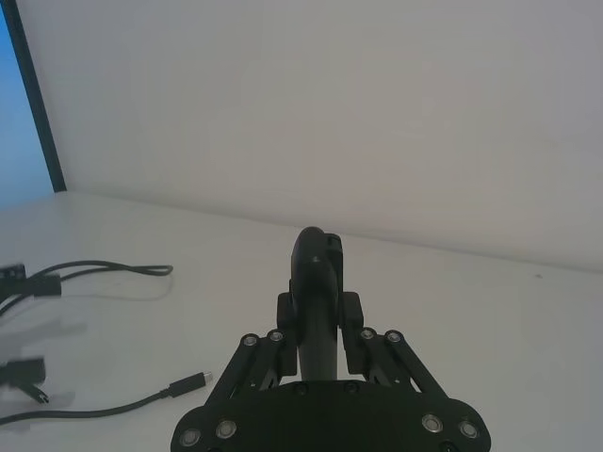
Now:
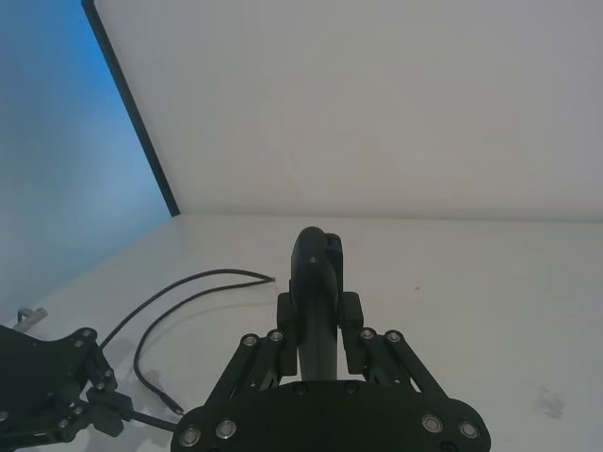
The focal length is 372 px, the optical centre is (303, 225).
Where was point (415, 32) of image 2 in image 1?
[358, 42]
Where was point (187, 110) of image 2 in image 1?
[94, 72]
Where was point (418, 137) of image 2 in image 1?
[345, 148]
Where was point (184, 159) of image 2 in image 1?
[81, 129]
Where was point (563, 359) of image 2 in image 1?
[465, 375]
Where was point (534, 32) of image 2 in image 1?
[462, 68]
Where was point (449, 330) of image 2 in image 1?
hidden
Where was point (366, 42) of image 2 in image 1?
[308, 41]
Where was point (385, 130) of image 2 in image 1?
[314, 135]
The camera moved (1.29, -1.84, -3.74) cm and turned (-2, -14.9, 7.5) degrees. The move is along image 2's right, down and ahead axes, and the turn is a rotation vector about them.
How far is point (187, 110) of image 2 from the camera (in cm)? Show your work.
Match in image 1: (94, 72)
Lens distortion: small
Without the rotation = (94, 72) rotated by (2, 14.9, -7.5) degrees = (189, 94)
Parallax in y = 94 - 110 = -16 px
Pixels from centre = 94 - 225 = -131 px
Depth = (focal length · move down - pixels from centre · move ahead) / parallax = (372 · (-1.84) - (-131) · (-3.74)) / (-16) = (-684.48 - 489.94) / (-16) = -1174.42 / (-16) = 73.4 cm
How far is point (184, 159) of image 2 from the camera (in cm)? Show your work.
Match in image 1: (81, 129)
Lens distortion: small
Without the rotation = (81, 129) rotated by (2, 14.9, -7.5) degrees = (186, 147)
Parallax in y = 147 - 159 = -12 px
Pixels from centre = 147 - 225 = -78 px
Depth = (focal length · move down - pixels from centre · move ahead) / parallax = (372 · (-1.84) - (-78) · (-3.74)) / (-12) = (-684.48 - 291.72) / (-12) = -976.2 / (-12) = 81.4 cm
